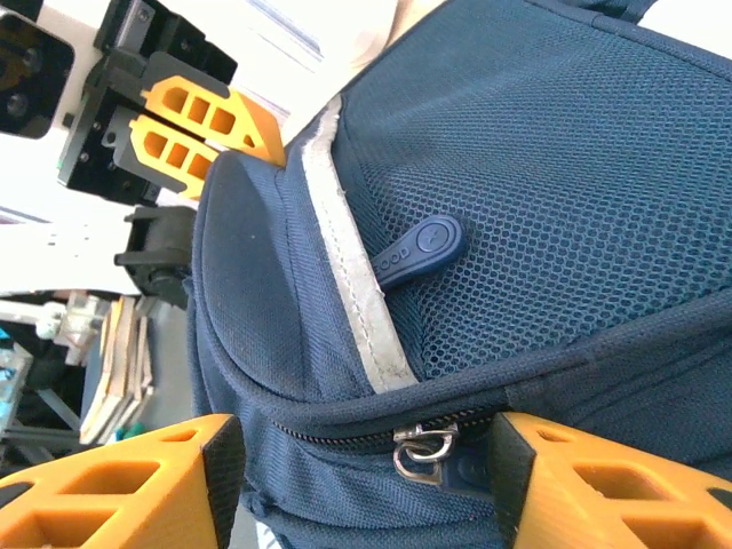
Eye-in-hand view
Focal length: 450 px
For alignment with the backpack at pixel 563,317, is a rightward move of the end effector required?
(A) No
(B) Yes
(B) Yes
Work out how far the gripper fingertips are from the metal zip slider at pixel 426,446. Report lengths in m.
0.012m.
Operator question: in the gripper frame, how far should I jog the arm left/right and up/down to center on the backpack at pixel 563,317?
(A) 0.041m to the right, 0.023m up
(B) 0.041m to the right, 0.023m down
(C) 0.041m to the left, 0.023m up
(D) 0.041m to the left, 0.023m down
(A) 0.041m to the right, 0.023m up
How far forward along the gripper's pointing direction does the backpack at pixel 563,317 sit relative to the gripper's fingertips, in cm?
1.3cm.
